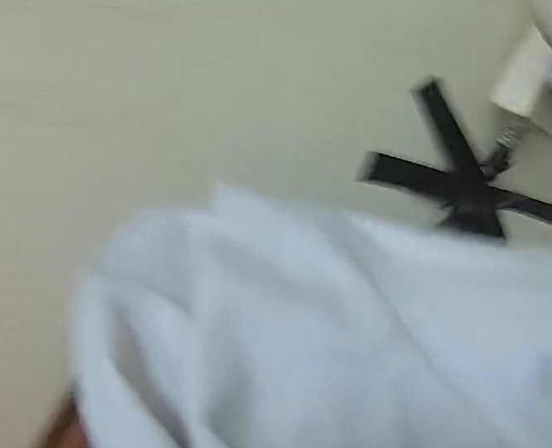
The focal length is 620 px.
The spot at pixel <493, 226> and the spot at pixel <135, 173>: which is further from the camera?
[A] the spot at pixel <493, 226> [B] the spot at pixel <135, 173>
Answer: A
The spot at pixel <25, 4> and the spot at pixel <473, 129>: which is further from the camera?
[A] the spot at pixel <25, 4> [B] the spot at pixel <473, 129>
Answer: B
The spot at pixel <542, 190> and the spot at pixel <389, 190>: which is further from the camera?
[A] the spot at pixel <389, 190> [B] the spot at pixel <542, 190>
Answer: B
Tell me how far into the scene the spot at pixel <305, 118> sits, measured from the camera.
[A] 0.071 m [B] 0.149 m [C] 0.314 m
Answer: C
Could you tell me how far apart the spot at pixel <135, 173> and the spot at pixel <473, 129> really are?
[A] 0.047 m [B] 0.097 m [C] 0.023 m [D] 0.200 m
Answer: D
